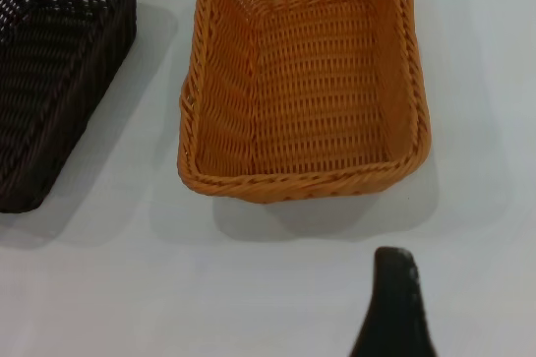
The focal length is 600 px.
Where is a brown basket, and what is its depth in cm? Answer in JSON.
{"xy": [306, 62], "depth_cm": 58.9}
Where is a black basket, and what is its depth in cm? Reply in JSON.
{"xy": [54, 62], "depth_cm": 63.9}
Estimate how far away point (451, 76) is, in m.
0.56
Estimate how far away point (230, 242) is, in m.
0.52
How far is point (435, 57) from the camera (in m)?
0.57
